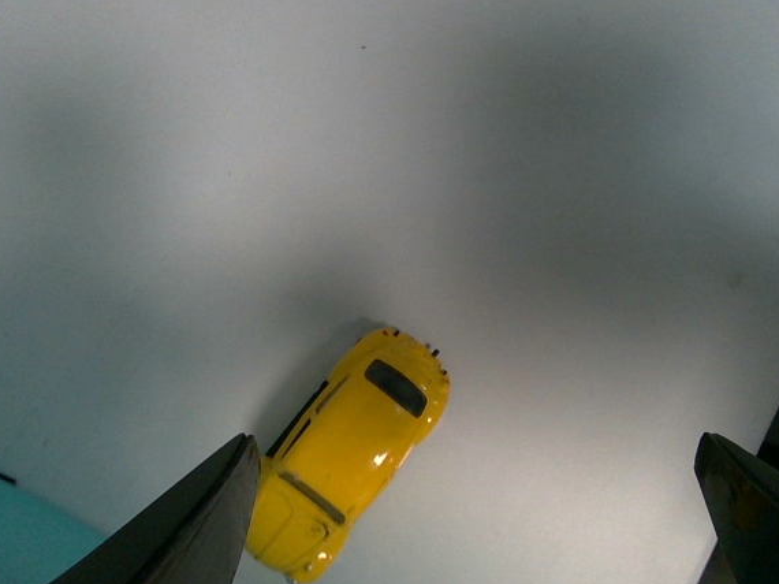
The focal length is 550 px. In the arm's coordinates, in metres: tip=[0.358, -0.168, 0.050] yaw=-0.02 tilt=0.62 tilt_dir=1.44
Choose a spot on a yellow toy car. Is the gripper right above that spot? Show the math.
Yellow toy car: at (346, 454)
Where the gripper would land: (419, 406)
Offset right in the image: about -0.025 m
Offset up in the image: about -0.015 m
Image right, in the arm's axes = (cos(yaw), sin(yaw)) = (cos(-0.02), sin(-0.02)) = (1.000, -0.020)
Image up, in the arm's axes = (-sin(yaw), cos(yaw)) = (0.020, 1.000)
Move = offset right * image right + offset up * image up = -0.025 * (1.000, -0.020) + (-0.015) * (0.020, 1.000) = (-0.025, -0.014) m
New position = tip + move = (0.358, -0.168) + (-0.025, -0.014) = (0.333, -0.182) m
Distance to move = sqrt((-0.025)^2 + (-0.014)^2) = 0.029 m
Lined up (within 0.02 m)? 0.029 >= 0.02, so no
